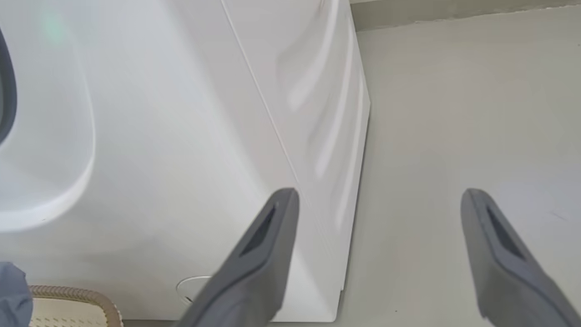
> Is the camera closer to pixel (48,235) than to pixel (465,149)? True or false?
true
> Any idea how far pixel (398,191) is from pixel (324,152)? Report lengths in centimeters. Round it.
about 19 cm
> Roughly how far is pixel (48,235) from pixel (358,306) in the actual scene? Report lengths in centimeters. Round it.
about 33 cm
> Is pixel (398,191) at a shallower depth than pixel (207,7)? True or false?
false
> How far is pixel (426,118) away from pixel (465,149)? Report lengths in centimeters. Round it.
about 10 cm
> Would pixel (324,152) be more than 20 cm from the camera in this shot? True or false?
true
